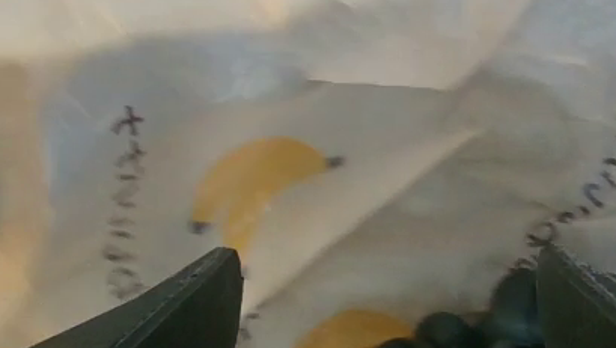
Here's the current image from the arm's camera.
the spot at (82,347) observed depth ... 9.3 cm
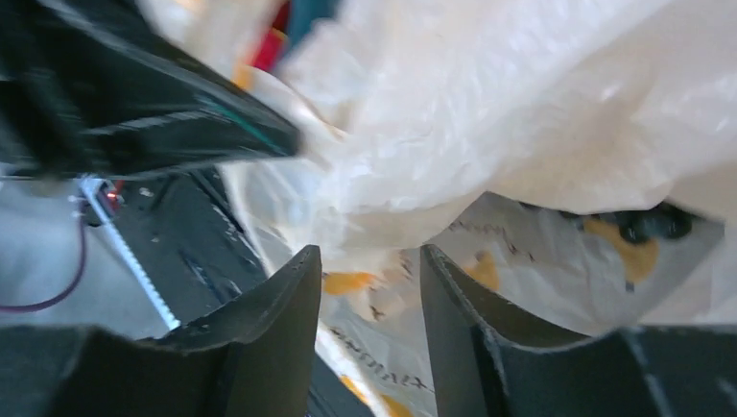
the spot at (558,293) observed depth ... 26.9 cm
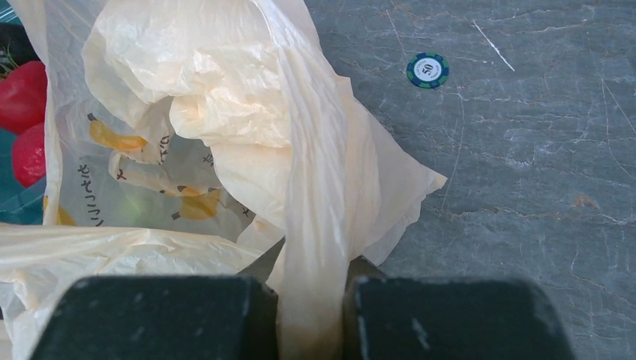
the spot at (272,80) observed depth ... 11.7 cm
